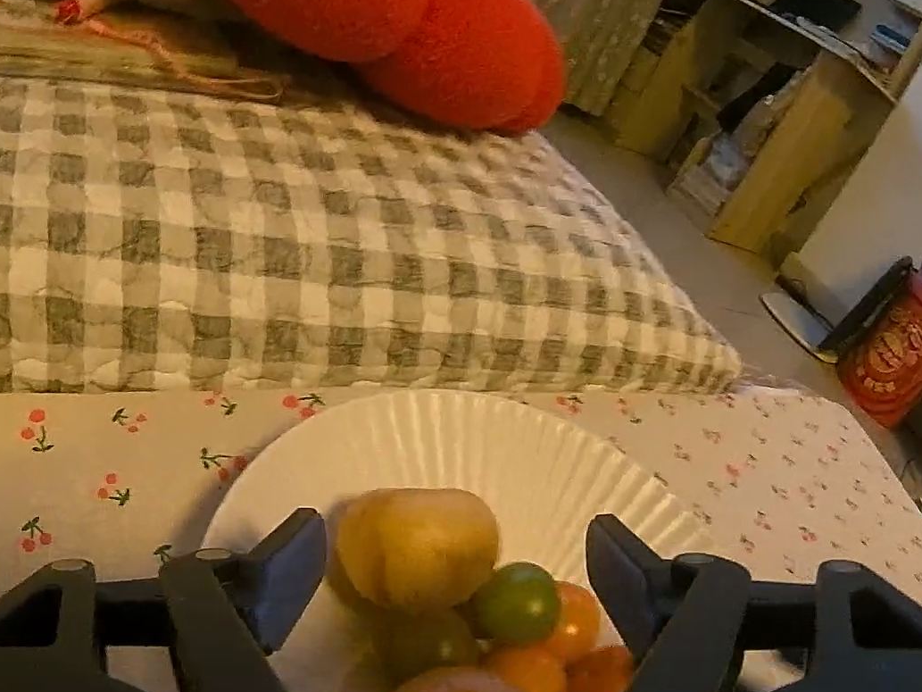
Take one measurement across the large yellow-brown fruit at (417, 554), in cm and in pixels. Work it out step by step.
Physical size ≈ 3.8 cm
Edge pixels: (417, 488), (417, 612)
Apparent size = 612 - 488 = 124 px
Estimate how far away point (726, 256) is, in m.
1.860
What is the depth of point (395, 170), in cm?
33.8
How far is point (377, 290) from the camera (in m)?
0.297
